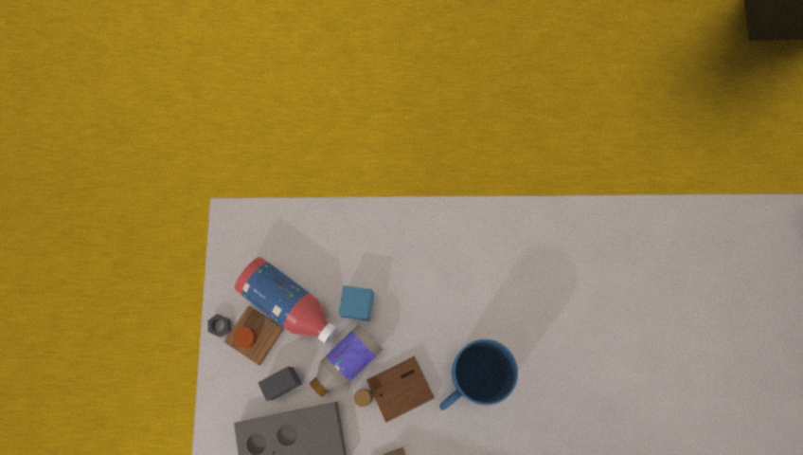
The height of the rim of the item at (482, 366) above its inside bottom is 116 millimeters.
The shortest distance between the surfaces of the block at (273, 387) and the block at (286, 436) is 22 millimeters.
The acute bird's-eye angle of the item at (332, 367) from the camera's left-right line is 44 degrees.
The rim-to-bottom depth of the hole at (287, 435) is 8 millimeters.
